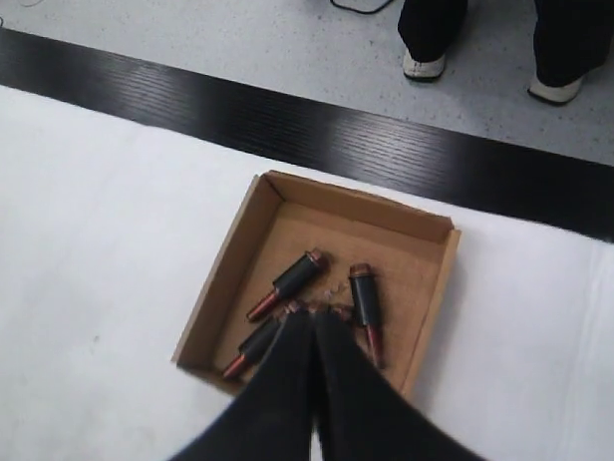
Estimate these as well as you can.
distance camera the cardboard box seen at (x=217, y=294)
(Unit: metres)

around 0.36 metres

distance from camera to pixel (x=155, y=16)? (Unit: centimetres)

around 162 centimetres

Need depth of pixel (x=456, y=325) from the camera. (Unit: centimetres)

around 33 centimetres

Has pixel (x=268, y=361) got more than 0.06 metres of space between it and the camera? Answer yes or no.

yes

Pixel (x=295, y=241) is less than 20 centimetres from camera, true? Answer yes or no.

no

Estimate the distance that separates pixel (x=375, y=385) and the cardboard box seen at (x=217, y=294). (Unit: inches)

around 11 inches

